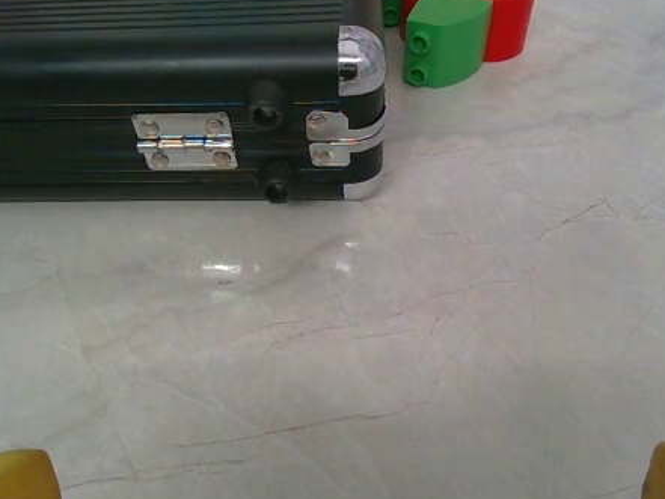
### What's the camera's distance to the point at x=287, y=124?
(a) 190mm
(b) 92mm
(a) 190mm

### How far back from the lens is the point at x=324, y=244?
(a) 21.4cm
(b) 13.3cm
(a) 21.4cm

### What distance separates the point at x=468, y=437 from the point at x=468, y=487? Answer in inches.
0.6in

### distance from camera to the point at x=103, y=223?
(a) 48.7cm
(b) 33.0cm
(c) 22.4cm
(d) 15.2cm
(c) 22.4cm

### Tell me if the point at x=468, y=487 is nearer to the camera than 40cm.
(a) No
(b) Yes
(b) Yes

